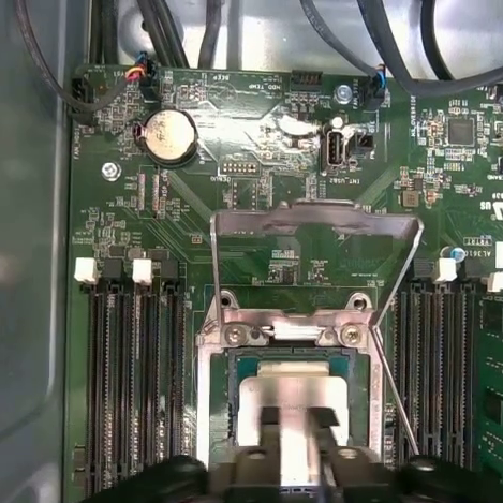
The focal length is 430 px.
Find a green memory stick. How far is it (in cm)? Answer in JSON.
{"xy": [498, 386], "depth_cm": 16.2}
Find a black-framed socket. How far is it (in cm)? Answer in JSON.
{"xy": [233, 399], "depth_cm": 17.0}
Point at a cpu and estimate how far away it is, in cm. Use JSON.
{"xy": [287, 388], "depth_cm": 16.8}
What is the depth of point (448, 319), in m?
0.18
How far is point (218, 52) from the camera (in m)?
0.19
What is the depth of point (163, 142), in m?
0.17
